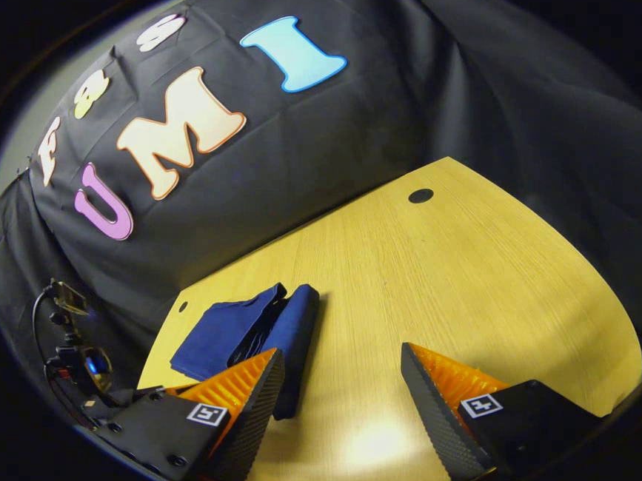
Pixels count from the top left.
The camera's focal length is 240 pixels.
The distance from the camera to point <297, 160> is 54.1 centimeters.
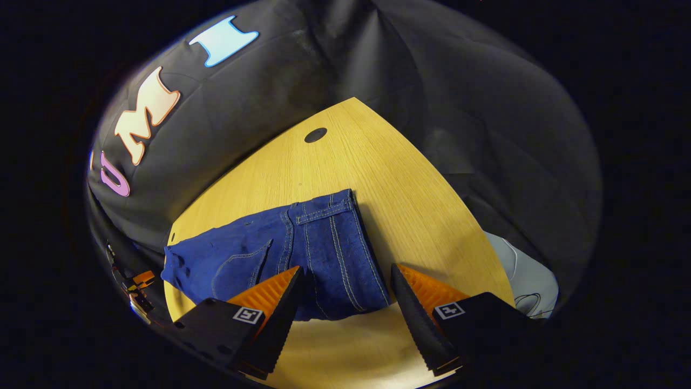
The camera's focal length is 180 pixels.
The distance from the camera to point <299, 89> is 37.1 centimeters.
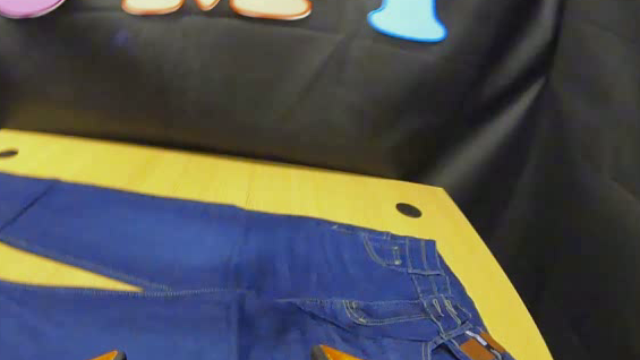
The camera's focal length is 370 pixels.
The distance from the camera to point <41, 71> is 61.8 centimeters.
